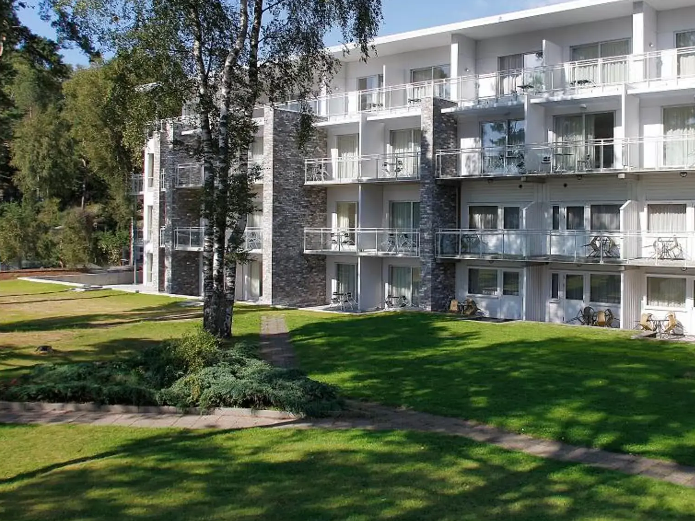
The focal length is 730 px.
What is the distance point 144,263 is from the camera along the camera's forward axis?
1573 inches

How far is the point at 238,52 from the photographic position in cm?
1793

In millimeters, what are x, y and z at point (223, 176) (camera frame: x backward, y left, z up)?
(-17822, 2978, 2061)

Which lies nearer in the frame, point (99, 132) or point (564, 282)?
point (564, 282)

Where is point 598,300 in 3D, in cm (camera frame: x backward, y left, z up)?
(-2378, -840, -131)

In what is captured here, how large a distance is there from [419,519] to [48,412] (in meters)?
7.29

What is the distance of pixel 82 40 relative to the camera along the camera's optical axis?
2152cm

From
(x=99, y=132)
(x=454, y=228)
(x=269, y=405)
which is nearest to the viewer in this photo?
(x=269, y=405)

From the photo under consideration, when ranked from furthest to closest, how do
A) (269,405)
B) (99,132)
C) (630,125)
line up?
(99,132), (630,125), (269,405)

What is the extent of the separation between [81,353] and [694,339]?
15990mm

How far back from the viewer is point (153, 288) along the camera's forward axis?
124 ft

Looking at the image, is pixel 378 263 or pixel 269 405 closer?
pixel 269 405

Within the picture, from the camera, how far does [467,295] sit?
26.9 meters

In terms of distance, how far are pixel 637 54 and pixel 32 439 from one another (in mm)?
19488

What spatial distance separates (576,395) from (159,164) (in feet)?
96.3

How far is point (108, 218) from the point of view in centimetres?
5753

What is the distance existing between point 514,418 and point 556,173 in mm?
13642

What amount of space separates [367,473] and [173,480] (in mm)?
2197

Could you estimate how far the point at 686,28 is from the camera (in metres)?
21.8

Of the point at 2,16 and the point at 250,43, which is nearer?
the point at 2,16

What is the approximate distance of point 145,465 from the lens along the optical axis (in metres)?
9.13

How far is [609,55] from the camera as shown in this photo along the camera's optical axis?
2347 centimetres

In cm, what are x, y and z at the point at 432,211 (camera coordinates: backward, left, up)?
(-2616, -312, 178)
